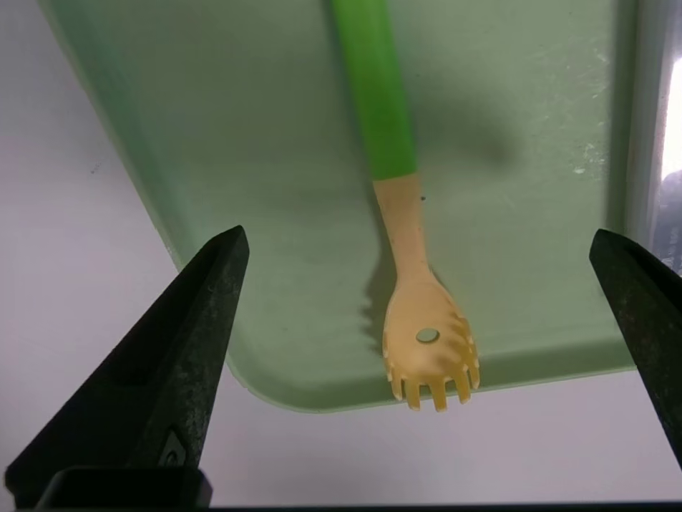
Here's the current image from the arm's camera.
the camera and the spot at pixel x=255, y=134 more than 4 in apart? Answer: yes
Compute the norm of the vector from the spot at pixel x=523, y=119 to the spot at pixel x=53, y=405. Answer: 9.5 in
what depth is the spot at pixel x=255, y=141 at Answer: 6.0 in
How far does the camera sit from the spot at pixel x=523, y=119? Answer: 5.6 in
